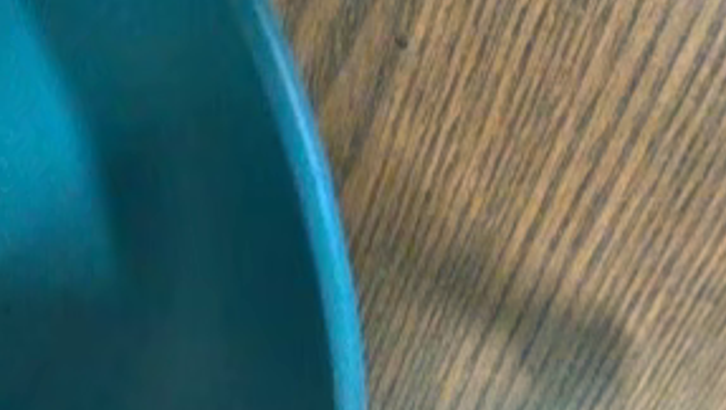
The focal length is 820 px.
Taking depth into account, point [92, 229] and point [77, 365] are 25 mm apart.
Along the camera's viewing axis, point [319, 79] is 102 mm out.
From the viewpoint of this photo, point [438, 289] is 115 mm away.
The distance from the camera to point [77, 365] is 125 mm.
